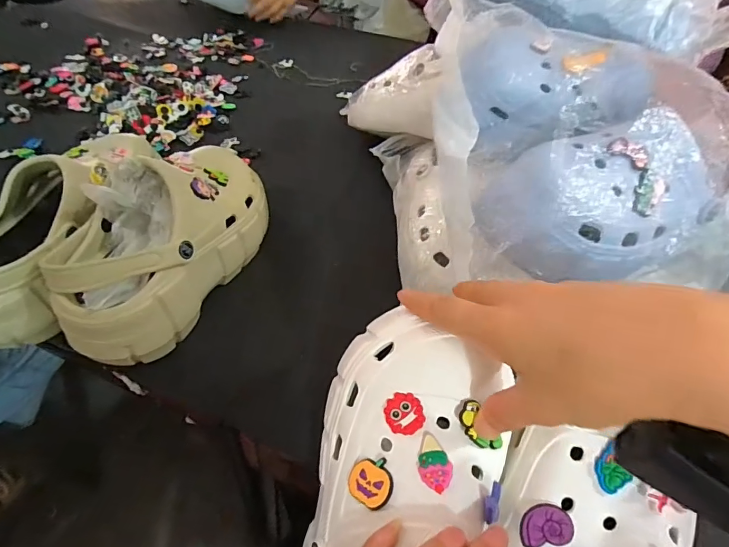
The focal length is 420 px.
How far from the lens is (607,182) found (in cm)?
31.4

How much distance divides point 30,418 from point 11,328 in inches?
23.80

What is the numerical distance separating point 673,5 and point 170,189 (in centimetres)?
51.4

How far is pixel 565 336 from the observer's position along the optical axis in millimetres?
175

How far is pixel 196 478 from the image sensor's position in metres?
0.94

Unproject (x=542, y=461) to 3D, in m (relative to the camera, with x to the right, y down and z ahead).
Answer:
(0.101, 0.109, 0.246)

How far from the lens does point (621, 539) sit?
0.23 meters

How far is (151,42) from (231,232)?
0.72 m

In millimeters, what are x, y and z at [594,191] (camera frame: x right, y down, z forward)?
(158, -56, 310)

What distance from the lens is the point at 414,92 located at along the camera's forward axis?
1.659 ft

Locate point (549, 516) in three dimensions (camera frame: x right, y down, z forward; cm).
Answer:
(9.9, 13.1, 22.9)

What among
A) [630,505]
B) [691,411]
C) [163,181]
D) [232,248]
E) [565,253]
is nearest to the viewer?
[691,411]

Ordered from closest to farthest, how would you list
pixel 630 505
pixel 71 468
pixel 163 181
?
pixel 630 505, pixel 163 181, pixel 71 468

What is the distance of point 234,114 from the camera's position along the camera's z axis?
0.69m

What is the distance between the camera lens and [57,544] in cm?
80.7

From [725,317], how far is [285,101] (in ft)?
2.34

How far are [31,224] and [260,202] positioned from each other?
0.24m

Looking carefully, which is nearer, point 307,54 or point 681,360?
point 681,360

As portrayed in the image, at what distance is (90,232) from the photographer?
354 mm

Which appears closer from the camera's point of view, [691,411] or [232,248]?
[691,411]

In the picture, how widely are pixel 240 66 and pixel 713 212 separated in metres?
0.78

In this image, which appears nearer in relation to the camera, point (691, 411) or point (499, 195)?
point (691, 411)

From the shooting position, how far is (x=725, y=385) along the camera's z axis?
0.465ft
